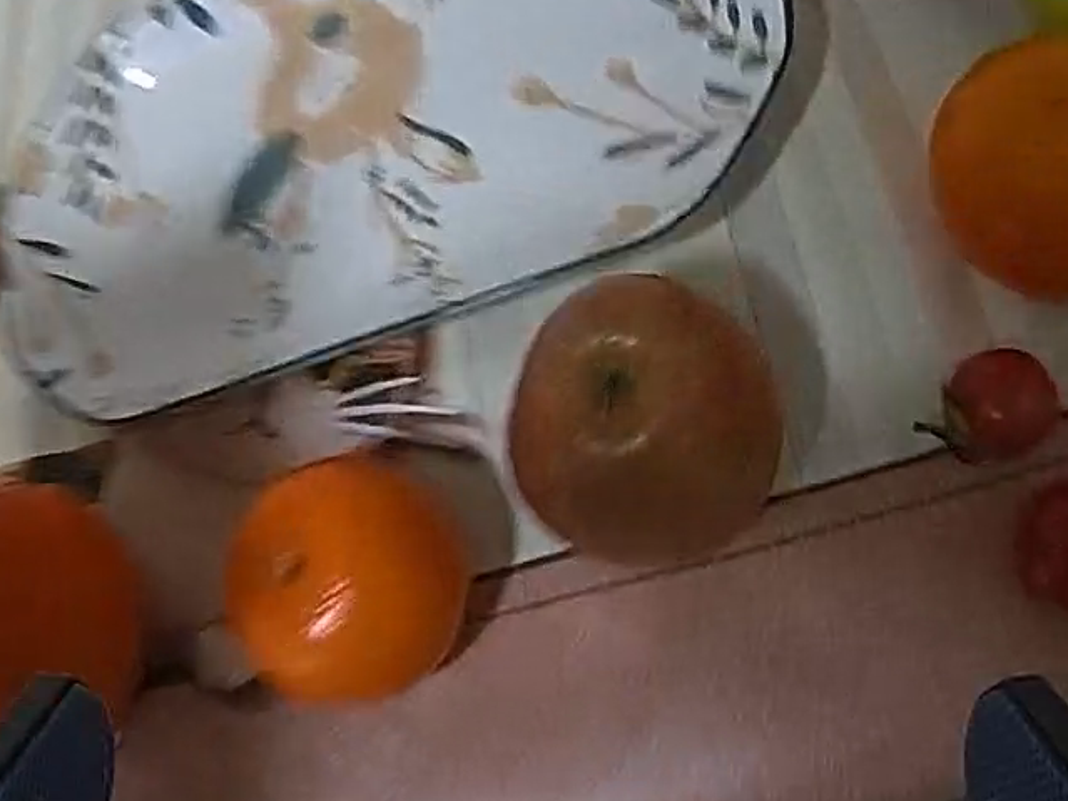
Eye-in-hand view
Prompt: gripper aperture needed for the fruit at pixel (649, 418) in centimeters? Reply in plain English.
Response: 5.9 cm or so.

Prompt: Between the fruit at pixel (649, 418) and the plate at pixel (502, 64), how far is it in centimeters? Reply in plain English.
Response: 14.5 cm

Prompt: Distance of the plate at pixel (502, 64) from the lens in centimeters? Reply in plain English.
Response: That's 30.5 cm.

